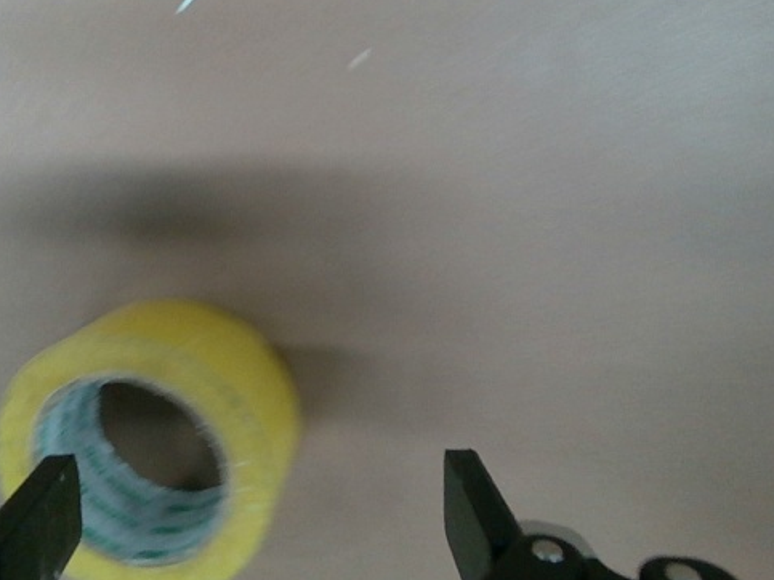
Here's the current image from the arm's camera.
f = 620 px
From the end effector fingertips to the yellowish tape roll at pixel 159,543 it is 9 centimeters.
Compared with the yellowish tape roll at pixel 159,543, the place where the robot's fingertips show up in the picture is higher.
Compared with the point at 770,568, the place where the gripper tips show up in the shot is higher.
